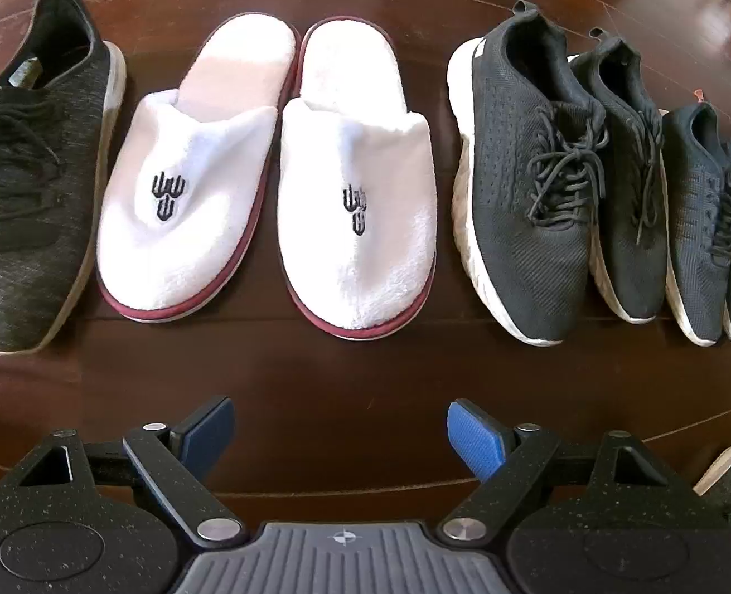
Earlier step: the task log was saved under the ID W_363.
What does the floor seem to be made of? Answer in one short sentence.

It seems to be made of wood.

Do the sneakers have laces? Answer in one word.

Yes

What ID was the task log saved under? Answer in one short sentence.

The task log was saved under W_363.

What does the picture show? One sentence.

A gripper with blue pads faces a row of footwear, with a pair of white slippers between dark lace-up sneakers on a dark wooden floor.

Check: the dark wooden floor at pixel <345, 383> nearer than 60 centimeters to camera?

Yes.

